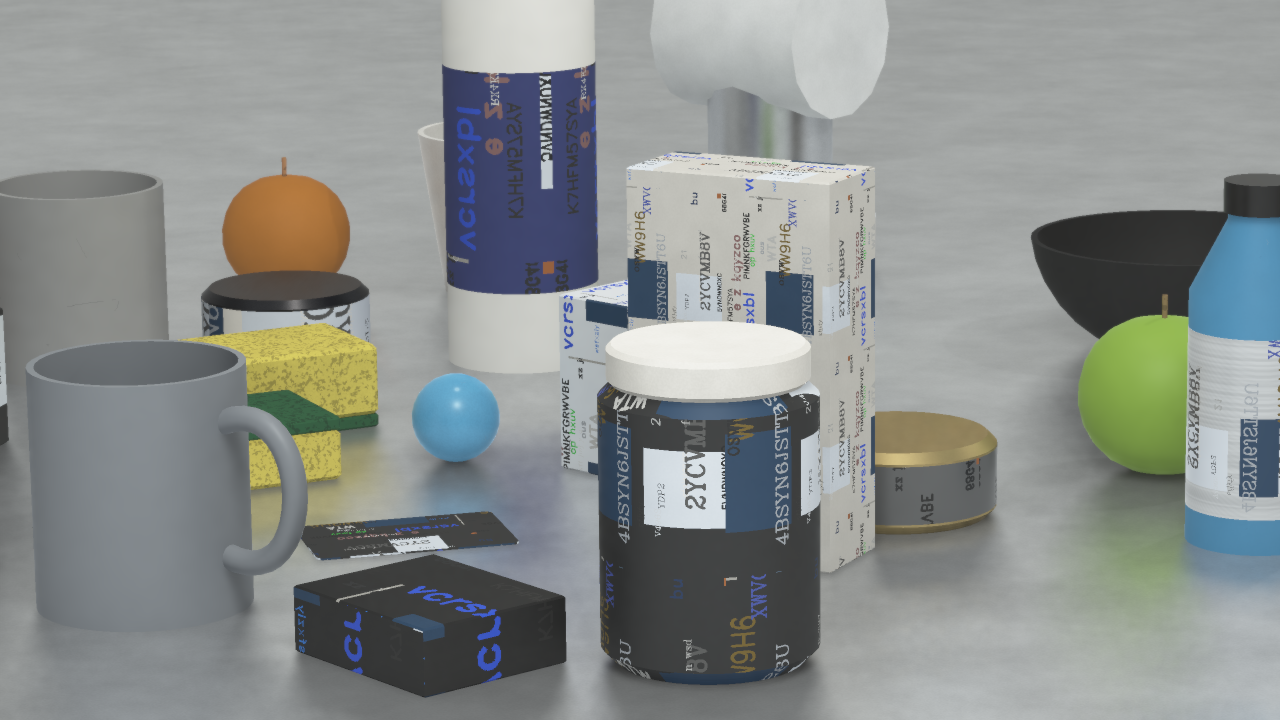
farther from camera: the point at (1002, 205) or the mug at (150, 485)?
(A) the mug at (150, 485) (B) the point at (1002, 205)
B
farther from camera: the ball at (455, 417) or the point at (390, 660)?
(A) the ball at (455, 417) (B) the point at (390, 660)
A
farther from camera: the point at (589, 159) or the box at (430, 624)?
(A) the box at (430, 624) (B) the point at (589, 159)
B
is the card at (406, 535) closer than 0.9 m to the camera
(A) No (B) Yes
A
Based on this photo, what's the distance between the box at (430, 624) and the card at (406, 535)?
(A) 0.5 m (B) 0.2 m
B
